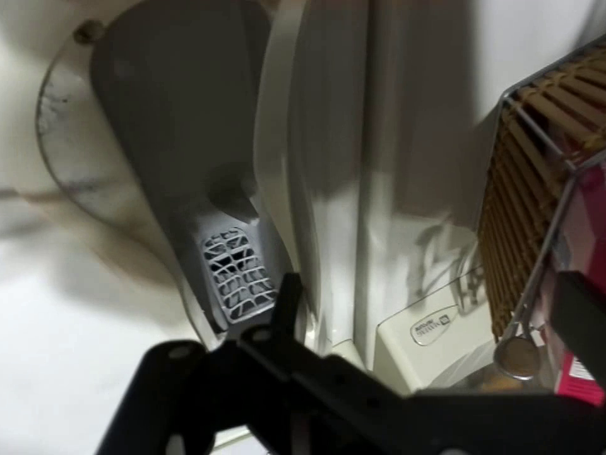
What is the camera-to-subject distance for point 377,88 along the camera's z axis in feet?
0.806

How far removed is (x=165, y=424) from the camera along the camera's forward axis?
0.088 metres

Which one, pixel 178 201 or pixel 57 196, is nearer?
pixel 57 196

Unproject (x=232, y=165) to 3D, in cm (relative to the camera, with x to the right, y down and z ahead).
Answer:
(-3.3, -2.9, 22.3)

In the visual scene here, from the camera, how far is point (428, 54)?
0.806 feet

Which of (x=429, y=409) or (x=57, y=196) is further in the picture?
(x=57, y=196)

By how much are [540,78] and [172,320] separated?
0.288m

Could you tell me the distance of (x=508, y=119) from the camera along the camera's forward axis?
30.1 centimetres

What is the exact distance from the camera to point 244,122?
0.683 feet

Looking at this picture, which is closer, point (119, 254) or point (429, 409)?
point (429, 409)

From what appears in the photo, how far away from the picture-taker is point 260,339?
0.115 metres

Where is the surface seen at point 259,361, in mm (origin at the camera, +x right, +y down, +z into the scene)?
(-10, 31, 108)

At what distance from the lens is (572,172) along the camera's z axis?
0.721 ft

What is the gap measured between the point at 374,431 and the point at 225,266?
0.203 metres

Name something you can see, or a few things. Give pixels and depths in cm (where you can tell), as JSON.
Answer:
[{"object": "grid", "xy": [237, 272], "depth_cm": 28.0}, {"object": "lid", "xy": [271, 133]}, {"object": "dryer", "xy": [437, 114], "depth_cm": 28.4}, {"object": "grey tray", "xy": [177, 108], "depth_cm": 18.9}, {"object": "wicker basket", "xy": [518, 215], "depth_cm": 30.0}]

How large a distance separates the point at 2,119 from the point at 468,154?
280 millimetres

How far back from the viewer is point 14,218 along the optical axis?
197mm

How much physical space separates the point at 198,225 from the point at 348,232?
0.121 meters
